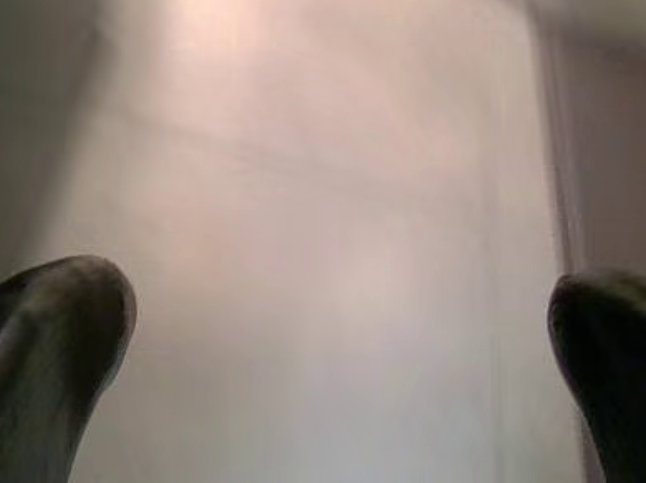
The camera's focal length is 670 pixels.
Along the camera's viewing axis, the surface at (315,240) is 88.6cm out.
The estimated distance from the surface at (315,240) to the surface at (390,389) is 21.2cm.
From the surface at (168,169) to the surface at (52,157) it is 14.5cm.
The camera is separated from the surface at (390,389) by 83.8cm.
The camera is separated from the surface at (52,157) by 81.2cm.
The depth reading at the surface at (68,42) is 88.3cm.
